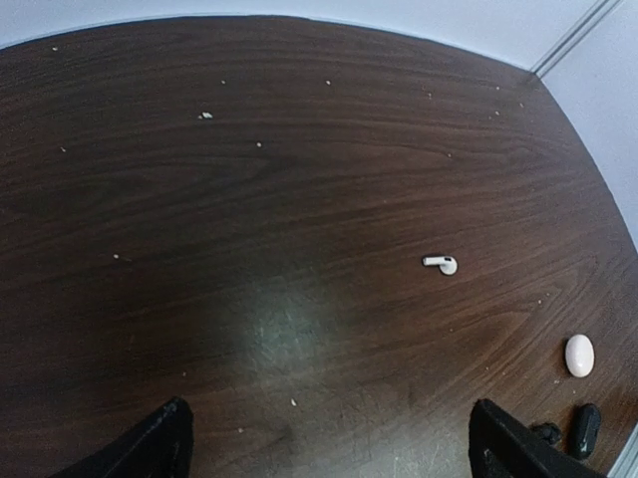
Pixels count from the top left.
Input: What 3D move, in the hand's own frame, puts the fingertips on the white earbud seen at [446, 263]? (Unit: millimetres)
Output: 99 millimetres to the right, 39 millimetres down, 187 millimetres forward
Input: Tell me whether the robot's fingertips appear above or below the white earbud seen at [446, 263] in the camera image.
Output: below
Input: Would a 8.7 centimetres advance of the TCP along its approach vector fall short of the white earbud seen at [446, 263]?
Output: yes
